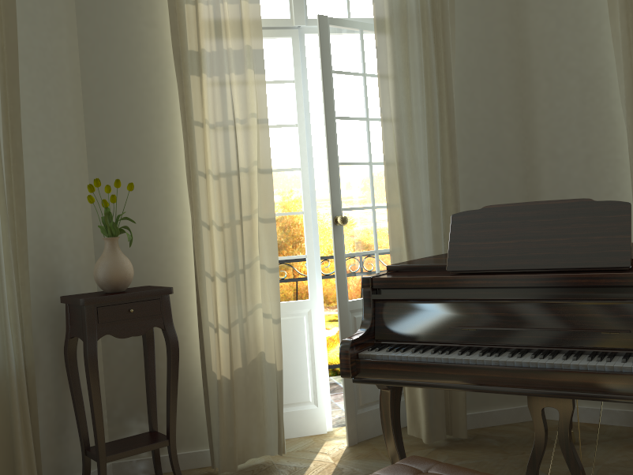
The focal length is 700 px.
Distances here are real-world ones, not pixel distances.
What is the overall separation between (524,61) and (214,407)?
2.97 m

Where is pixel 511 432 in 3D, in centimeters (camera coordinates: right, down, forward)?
(123, 123, 448)

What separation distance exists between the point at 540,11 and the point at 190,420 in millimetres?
3401

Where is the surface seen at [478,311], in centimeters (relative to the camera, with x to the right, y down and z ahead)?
(67, 30, 292)

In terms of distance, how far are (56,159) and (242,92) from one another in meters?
1.12

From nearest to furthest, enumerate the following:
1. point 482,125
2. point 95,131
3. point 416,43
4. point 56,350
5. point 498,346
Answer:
point 498,346 < point 56,350 < point 95,131 < point 416,43 < point 482,125

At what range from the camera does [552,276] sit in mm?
2758

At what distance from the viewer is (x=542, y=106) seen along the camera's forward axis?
4632mm

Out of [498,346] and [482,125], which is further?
[482,125]

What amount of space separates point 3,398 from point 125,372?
0.88 metres

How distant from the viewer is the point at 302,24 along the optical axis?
4603 mm

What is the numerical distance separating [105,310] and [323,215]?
333 inches

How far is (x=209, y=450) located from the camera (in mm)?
4164

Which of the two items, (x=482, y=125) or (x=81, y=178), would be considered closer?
(x=81, y=178)

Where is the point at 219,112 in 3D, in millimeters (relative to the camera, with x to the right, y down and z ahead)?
(-556, -719, 4000)

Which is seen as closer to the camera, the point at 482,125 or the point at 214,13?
the point at 214,13

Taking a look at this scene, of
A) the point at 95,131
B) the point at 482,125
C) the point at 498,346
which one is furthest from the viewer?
the point at 482,125

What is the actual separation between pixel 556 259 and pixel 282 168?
7.24ft

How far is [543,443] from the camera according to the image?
10.0 ft

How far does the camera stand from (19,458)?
10.7 ft

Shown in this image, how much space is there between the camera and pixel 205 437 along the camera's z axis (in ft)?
13.7

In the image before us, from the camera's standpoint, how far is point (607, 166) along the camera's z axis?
14.6 feet

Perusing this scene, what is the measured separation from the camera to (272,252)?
4.09m
